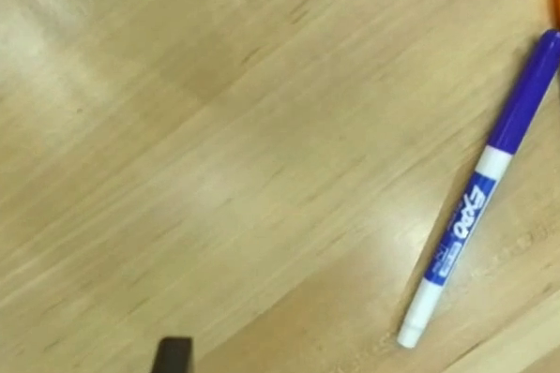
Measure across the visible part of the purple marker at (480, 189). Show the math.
Physical size ≈ 13.6 cm
Edges: (404, 347), (558, 29)
Apparent size = √((558 - 404)² + (347 - 29)²) = 353 px
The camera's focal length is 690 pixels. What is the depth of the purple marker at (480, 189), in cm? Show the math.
Depth = focal length × physical size / apparent size = 690 × 13.6 / 353 = 26.6 cm
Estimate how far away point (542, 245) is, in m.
0.295
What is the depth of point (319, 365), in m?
0.300
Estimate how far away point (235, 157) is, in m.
0.258
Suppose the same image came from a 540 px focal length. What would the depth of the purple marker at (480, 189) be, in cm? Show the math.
Depth = focal length × physical size / apparent size = 540 × 13.6 / 353 = 20.8 cm
